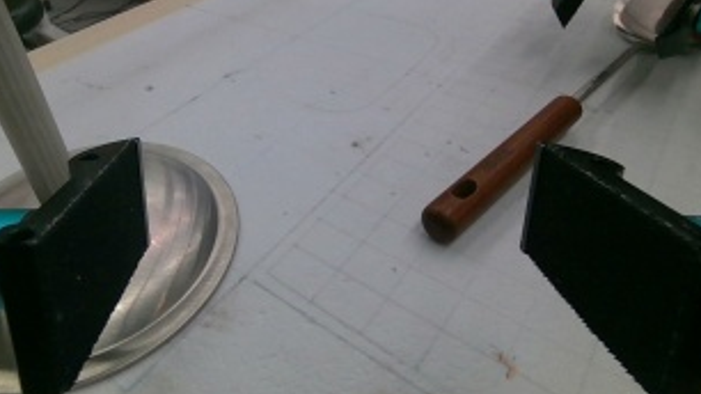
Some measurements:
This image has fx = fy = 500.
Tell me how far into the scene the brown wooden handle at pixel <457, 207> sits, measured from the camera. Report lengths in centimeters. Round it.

The brown wooden handle at pixel <457, 207> sits about 22 cm away.

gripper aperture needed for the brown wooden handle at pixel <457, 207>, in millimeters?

About 17 mm, judging by the image.

